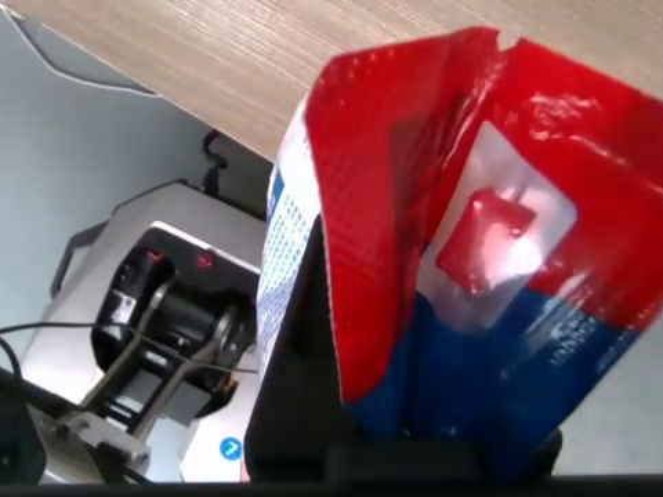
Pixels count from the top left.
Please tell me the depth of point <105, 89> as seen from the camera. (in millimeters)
1137 mm.
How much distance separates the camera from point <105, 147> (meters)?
1.135 m.
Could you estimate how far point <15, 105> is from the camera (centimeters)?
114.9 cm.
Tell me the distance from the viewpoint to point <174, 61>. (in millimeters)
354 mm.
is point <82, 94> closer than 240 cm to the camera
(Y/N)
Y.
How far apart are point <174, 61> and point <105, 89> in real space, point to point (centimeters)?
94.3 cm.
